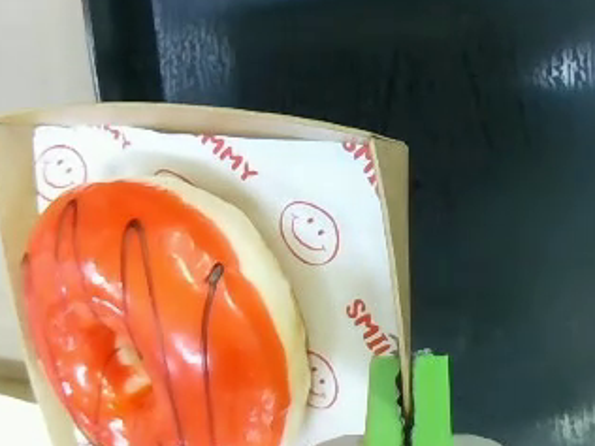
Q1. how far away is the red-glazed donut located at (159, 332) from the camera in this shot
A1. ~14.8 centimetres

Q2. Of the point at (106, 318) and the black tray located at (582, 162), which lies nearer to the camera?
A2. the point at (106, 318)

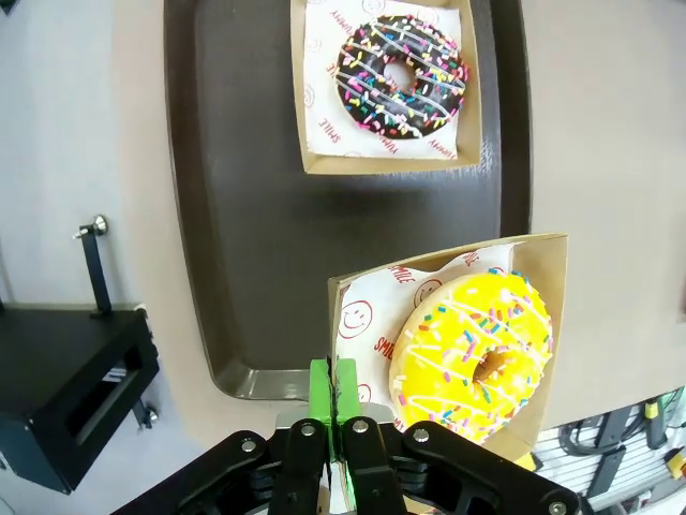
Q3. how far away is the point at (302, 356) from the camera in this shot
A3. ~36.0 centimetres

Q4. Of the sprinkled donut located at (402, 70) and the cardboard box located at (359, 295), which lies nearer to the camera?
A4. the cardboard box

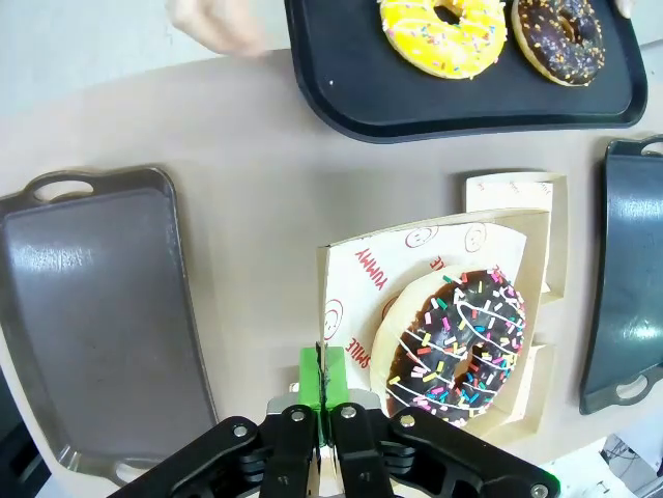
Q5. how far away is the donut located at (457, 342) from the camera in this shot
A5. ~15.6 centimetres

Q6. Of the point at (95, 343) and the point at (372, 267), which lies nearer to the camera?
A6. the point at (372, 267)

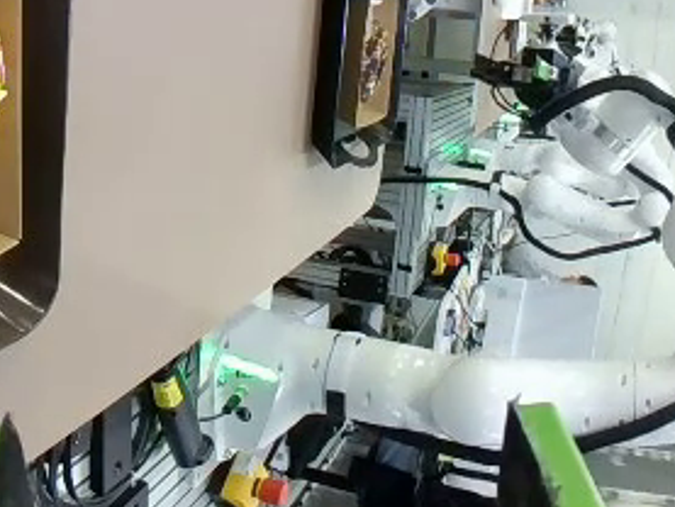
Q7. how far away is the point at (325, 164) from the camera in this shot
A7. ~96.1 centimetres

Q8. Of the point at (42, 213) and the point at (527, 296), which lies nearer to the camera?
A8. the point at (42, 213)

